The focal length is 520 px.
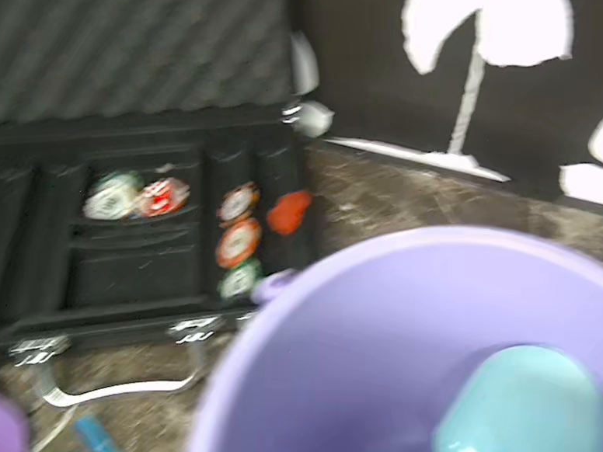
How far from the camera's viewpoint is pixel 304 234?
0.446 m

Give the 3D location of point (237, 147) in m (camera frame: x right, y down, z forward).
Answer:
(-0.056, -0.068, 0.522)

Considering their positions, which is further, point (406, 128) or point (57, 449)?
point (406, 128)

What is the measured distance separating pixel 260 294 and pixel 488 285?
7.51 inches

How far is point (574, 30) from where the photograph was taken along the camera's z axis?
41.3 centimetres

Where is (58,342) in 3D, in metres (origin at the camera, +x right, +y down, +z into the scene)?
(-0.163, 0.077, 0.388)

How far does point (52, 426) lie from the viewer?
385 mm

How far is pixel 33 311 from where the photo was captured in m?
0.422

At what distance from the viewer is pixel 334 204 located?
1.635 ft

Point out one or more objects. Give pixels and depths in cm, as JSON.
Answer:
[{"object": "pale-blue spade", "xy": [524, 444], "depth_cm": 23.7}, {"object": "purple bucket", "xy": [291, 428], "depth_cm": 25.0}]

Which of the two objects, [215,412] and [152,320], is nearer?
[215,412]

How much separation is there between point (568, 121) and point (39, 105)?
0.484 metres

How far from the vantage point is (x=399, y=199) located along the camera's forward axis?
1.634ft

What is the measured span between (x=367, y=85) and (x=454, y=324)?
0.322m

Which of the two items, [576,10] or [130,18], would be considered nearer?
[576,10]

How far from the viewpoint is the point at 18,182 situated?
52.1cm

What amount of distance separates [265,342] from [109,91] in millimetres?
374

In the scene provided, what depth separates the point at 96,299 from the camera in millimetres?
437
